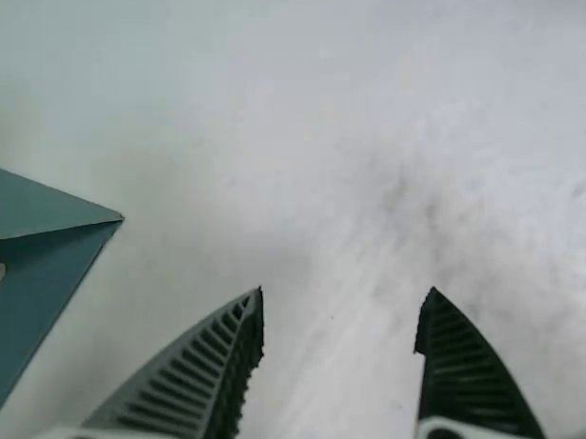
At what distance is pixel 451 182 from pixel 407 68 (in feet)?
0.225

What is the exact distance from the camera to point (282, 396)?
0.561 feet

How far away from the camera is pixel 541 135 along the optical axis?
21.7cm

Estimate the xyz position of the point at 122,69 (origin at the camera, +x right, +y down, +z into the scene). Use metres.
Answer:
(-0.092, -0.081, 0.231)

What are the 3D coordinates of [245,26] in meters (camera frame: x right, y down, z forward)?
(-0.027, -0.109, 0.242)

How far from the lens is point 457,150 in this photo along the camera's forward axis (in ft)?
0.702

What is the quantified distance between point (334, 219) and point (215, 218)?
0.055m

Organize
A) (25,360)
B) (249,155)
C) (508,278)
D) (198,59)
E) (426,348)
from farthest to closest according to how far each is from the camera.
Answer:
(198,59) → (249,155) → (508,278) → (25,360) → (426,348)

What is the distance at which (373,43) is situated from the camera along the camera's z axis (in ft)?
0.778

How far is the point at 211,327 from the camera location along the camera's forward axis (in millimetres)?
106

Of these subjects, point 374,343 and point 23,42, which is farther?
point 23,42

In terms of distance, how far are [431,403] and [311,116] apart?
16.1cm

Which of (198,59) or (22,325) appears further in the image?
(198,59)

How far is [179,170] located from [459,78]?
0.152m

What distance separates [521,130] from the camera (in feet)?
0.714

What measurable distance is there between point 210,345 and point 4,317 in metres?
0.123

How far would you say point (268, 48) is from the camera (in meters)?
0.236

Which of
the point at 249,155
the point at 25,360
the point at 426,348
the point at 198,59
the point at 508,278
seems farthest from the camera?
the point at 198,59

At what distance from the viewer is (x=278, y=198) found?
0.667ft

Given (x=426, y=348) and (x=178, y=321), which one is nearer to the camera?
(x=426, y=348)

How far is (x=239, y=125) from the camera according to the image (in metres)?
0.219

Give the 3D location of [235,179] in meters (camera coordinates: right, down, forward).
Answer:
(-0.027, -0.019, 0.207)

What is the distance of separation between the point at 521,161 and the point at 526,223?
32mm
